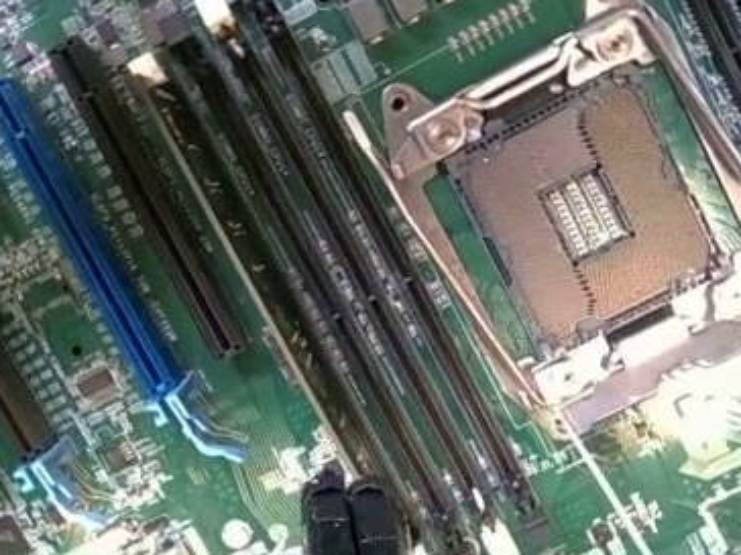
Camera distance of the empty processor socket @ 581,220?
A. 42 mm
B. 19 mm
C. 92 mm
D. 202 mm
D
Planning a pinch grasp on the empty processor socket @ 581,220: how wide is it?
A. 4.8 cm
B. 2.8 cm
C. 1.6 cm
A
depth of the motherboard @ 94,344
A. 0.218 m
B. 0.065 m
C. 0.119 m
A
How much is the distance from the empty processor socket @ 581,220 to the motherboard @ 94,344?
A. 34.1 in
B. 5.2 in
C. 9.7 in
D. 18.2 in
B
